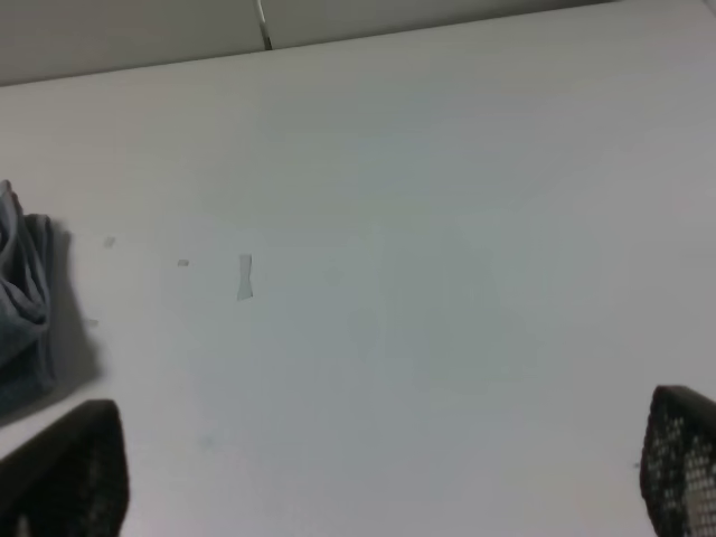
quick q: pixel (572, 24) farther from cam than pixel (397, 223)? Yes or no?
Answer:
yes
What's the 3D distance pixel (237, 452) to pixel (320, 347)? (Unit: centimetres) Number only.
Answer:
8
The towel at (22, 308) or pixel (237, 452): which one is farther away from the camera?
Answer:
towel at (22, 308)
